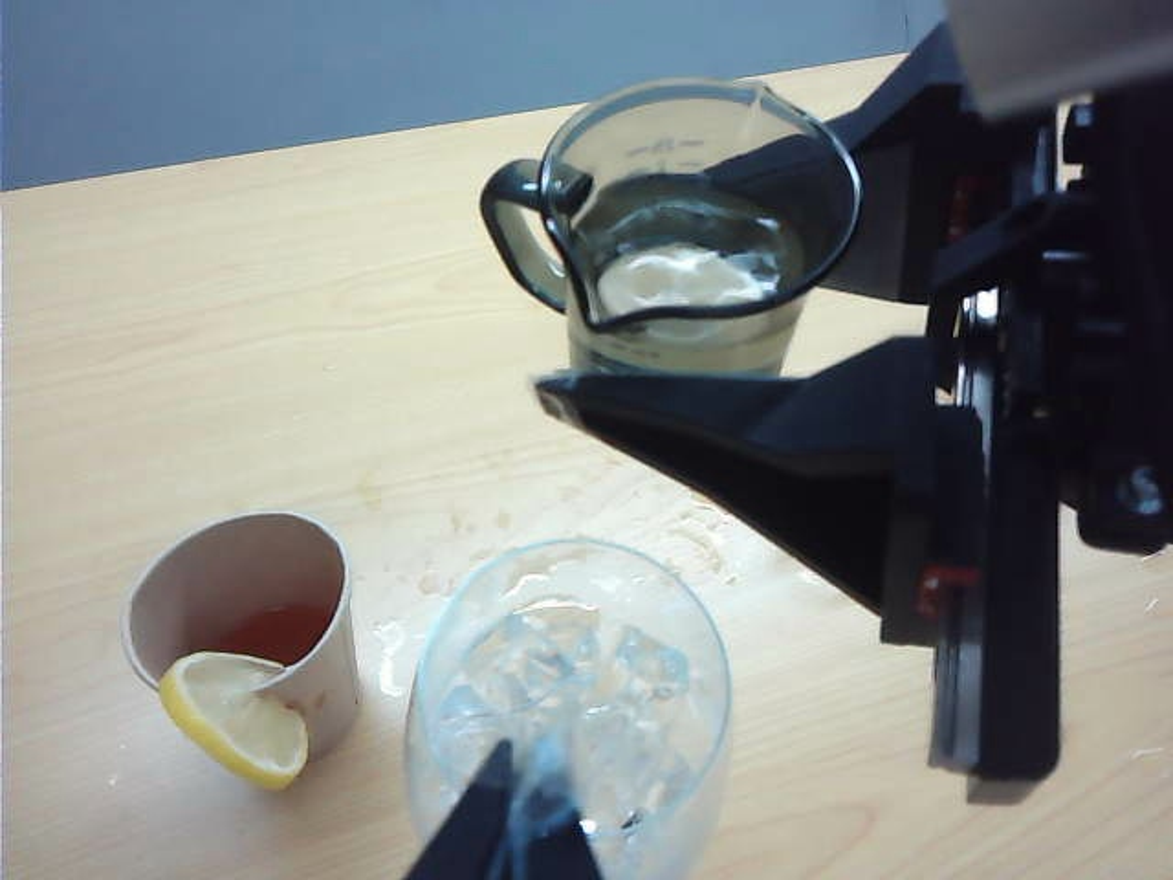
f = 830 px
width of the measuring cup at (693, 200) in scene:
3 inches.
